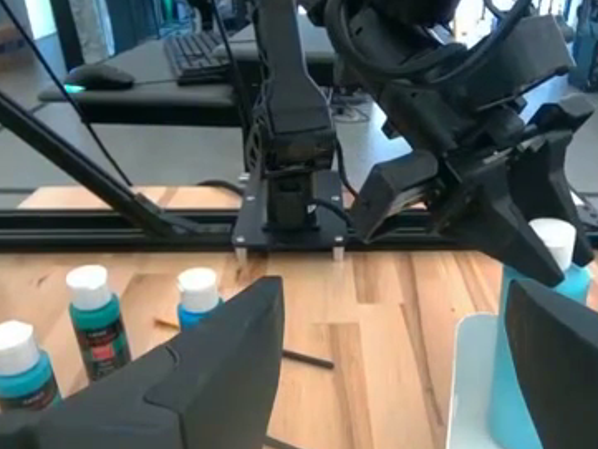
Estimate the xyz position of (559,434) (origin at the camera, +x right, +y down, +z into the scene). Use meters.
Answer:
(0.041, 0.033, 0.081)

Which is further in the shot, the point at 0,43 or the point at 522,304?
the point at 0,43

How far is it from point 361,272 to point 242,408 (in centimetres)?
50.0

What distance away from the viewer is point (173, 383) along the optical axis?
6.4cm

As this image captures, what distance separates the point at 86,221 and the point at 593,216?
609mm

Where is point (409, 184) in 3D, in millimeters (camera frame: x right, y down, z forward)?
(56, -20, 264)

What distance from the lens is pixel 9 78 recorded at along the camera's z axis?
16.015 ft

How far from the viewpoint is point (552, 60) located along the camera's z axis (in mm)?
267

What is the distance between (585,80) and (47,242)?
4.956 metres

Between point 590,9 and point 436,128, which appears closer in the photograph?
point 436,128

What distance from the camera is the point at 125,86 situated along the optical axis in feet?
3.305

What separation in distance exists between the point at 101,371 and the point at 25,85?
16.011ft

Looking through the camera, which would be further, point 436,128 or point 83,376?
point 83,376

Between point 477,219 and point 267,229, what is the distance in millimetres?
341

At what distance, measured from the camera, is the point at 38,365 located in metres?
0.346

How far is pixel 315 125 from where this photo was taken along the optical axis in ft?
1.803

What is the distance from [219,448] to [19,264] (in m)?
0.608

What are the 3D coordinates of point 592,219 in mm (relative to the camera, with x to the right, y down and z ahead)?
(358, -6, 621)

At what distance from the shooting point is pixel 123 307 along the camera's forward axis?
52.7 centimetres

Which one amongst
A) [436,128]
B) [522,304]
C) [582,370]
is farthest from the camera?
[436,128]

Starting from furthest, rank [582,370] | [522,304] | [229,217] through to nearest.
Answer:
1. [229,217]
2. [522,304]
3. [582,370]

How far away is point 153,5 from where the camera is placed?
5.134 m

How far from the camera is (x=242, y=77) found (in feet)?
3.142
